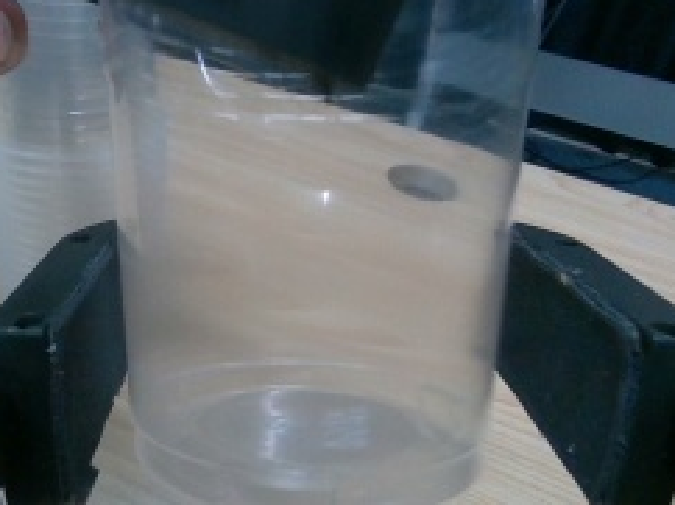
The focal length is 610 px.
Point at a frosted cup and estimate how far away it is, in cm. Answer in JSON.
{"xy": [316, 199], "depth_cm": 7.9}
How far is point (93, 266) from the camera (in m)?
0.09
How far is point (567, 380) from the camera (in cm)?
8.4
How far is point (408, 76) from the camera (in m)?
0.07
